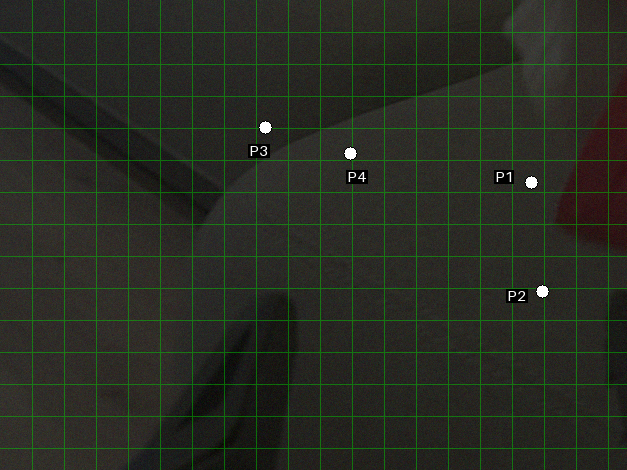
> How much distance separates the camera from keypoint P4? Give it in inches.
19.6 inches
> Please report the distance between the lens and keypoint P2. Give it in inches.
14.8 inches
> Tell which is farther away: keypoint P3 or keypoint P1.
keypoint P3
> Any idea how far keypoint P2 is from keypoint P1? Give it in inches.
3.7 inches
